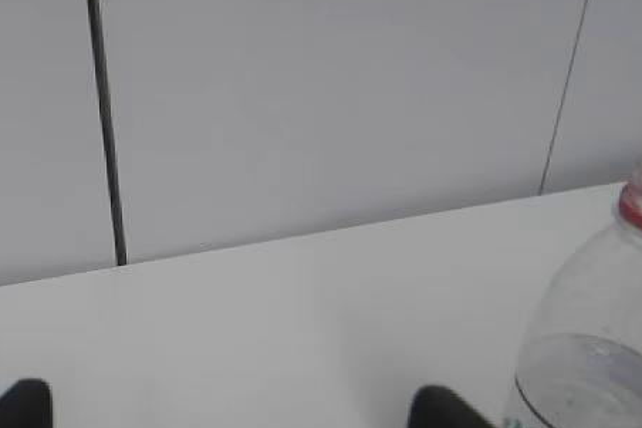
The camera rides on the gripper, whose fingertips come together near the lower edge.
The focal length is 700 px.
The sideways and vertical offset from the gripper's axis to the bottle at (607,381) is 12.8 centimetres to the right and 6.2 centimetres down.
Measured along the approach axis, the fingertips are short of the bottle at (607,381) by 10.6 centimetres.
